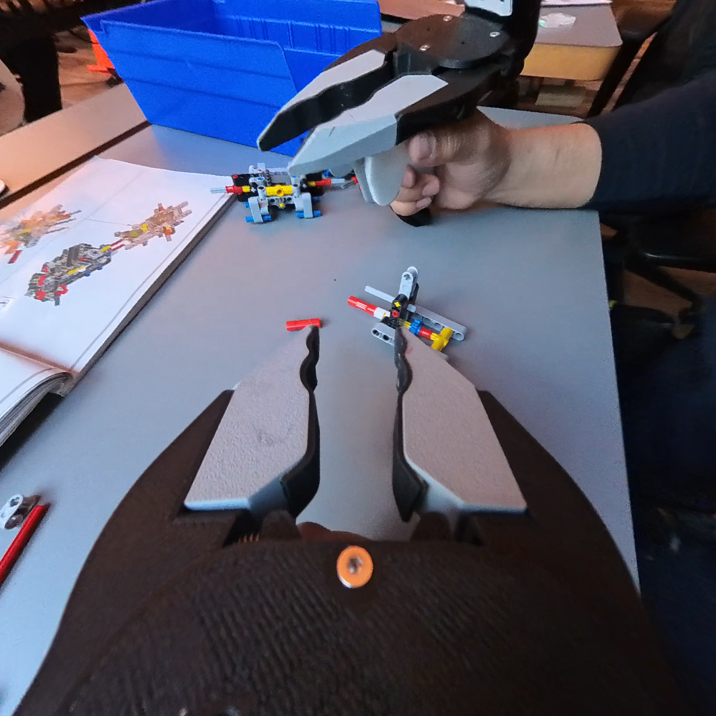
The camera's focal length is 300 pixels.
camera to the surface at x=23, y=349 distance pls
Options: 36 centimeters | 21 centimeters | 63 centimeters | 12 centimeters
21 centimeters
What's the range from the camera to the surface at x=710, y=156?
Options: 24 centimeters | 14 centimeters | 43 centimeters | 8 centimeters
24 centimeters
Please report the distance between the lens and the surface at x=72, y=289.
Options: 47 centimeters | 24 centimeters
24 centimeters
Is the surface at x=684, y=414 farther from the camera than the surface at x=684, y=607, or is it the other way around?
Options: the surface at x=684, y=414 | the surface at x=684, y=607
the surface at x=684, y=414
camera to the surface at x=49, y=432 distance pls
Options: 68 centimeters | 28 centimeters | 18 centimeters | 44 centimeters
18 centimeters
The surface at x=525, y=405 is how far from the camera?
Options: 30 centimeters | 49 centimeters | 18 centimeters
18 centimeters
How far apart are the surface at x=525, y=405 and the surface at x=23, y=349 in real space, point to point?
Options: 34 centimeters | 68 centimeters
34 centimeters
Calculate the distance from the surface at x=72, y=289 to the surface at x=710, y=156.
Options: 52 centimeters | 24 centimeters
52 centimeters
